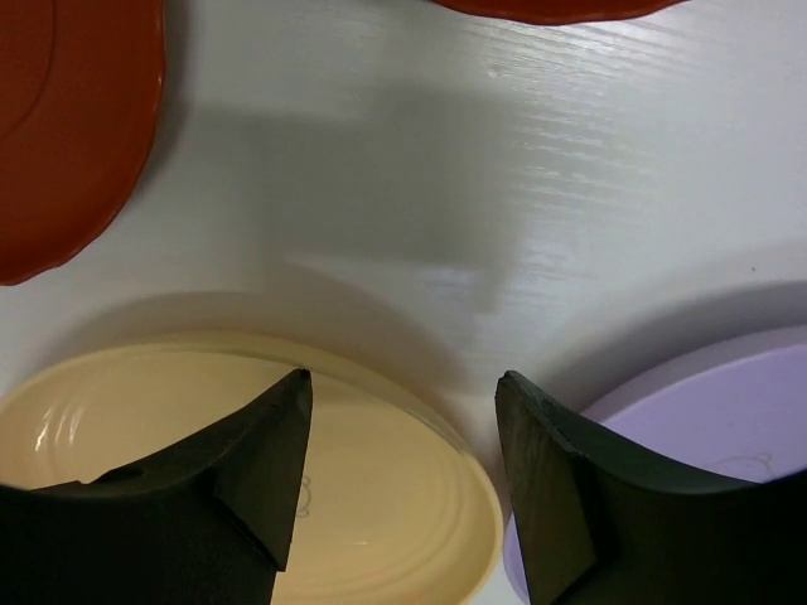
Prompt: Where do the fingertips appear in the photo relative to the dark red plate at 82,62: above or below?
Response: Below.

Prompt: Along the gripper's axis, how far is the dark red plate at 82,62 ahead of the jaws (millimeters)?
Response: 44 mm.

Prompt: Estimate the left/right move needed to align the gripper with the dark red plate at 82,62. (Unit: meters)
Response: 0.078 m left.

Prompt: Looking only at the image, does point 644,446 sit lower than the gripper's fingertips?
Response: Yes.

